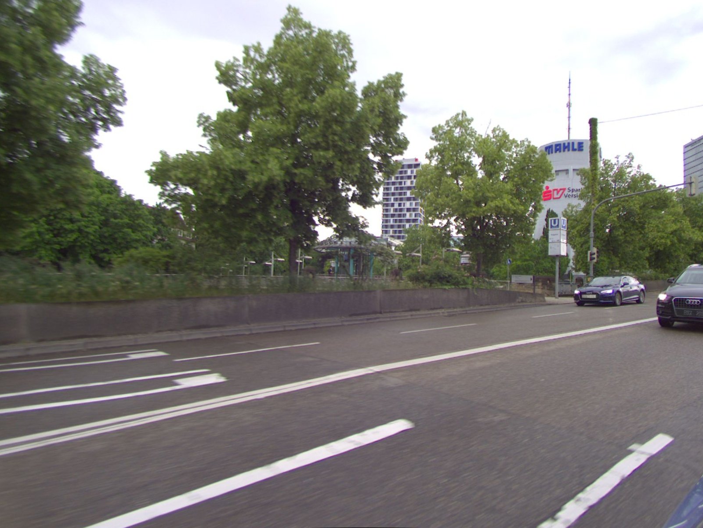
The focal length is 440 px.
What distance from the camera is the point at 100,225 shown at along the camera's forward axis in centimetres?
7342

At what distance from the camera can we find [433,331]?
1062cm

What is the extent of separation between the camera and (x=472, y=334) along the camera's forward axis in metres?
9.82

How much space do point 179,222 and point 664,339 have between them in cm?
1305

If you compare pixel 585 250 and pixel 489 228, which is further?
pixel 585 250

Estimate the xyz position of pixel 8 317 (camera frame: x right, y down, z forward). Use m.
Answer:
(-7.29, 1.08, 9.56)

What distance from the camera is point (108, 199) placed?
68.8 m

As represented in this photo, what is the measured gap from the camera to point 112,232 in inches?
2576

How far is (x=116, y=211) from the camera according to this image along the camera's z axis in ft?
210

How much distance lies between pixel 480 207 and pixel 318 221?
6934 mm

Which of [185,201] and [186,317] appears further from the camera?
[185,201]

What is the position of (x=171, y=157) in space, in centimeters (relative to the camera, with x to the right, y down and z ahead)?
(-509, -291, 1252)

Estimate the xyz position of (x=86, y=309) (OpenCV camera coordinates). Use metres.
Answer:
(-6.16, 1.01, 10.39)

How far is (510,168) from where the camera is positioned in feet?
65.7

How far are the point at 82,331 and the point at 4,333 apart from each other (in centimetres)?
139

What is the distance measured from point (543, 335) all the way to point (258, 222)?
8.55m

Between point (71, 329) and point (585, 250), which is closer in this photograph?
point (71, 329)

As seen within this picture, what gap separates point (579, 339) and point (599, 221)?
23.3 metres

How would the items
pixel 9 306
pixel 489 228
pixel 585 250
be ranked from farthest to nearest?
1. pixel 585 250
2. pixel 489 228
3. pixel 9 306

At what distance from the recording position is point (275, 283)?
13.9 metres

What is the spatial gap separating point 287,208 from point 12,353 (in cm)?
765

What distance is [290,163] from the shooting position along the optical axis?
42.2 feet

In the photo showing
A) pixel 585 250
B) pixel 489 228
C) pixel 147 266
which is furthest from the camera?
pixel 585 250
